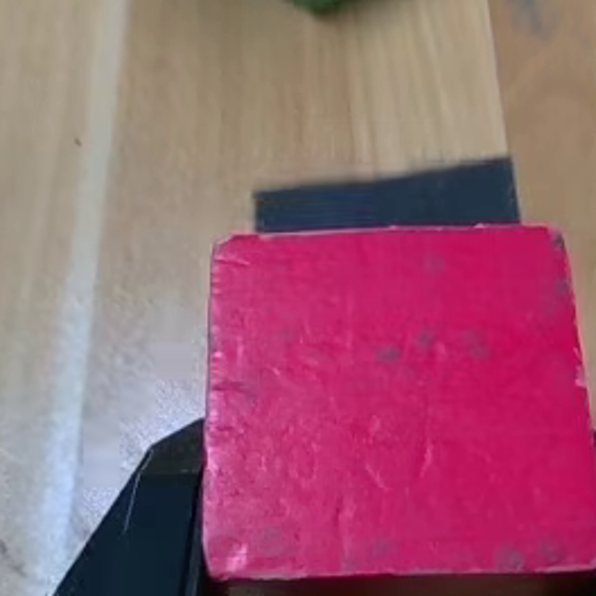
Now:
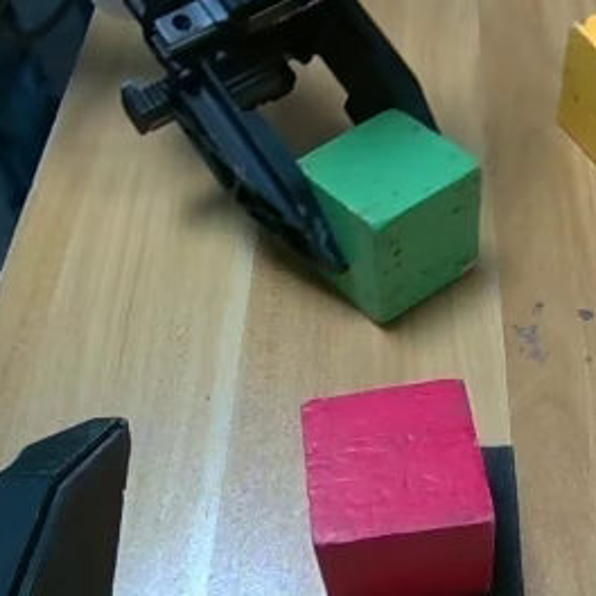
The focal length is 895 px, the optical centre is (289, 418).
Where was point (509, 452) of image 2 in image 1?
[504, 163]
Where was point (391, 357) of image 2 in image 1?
[329, 54]
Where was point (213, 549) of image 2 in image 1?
[89, 345]
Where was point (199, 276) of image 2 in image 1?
out of view
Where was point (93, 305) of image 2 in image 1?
out of view
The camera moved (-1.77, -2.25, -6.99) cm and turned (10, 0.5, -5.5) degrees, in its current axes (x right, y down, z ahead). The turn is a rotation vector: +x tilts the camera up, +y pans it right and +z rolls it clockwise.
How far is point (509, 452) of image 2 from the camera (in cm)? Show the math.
Match in image 1: (504, 163)
Lens distortion: small
With the camera's turn undone = (504, 163) rotated by (-10, -0.5, 5.5) degrees = (504, 346)
Disparity in y = 346 - 452 = -106 px
Pixels from centre = 346 - 418 = -72 px
Depth = (focal length * move down - pixels from centre * move ahead) / disparity = (895 * (-2.25) - (-72) * (-6.99)) / (-106) = (-2013.75 - 503.28) / (-106) = -2517.03 / (-106) = 23.7 cm
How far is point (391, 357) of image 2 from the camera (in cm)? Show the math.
Match in image 1: (329, 54)
Lens distortion: small
With the camera's turn undone = (329, 54) rotated by (-10, -0.5, 5.5) degrees = (345, 230)
Disparity in y = 230 - 357 = -127 px
Pixels from centre = 230 - 418 = -188 px
Depth = (focal length * move down - pixels from centre * move ahead) / disparity = (895 * (-2.25) - (-188) * (-6.99)) / (-127) = (-2013.75 - 1314.12) / (-127) = -3327.87 / (-127) = 26.2 cm
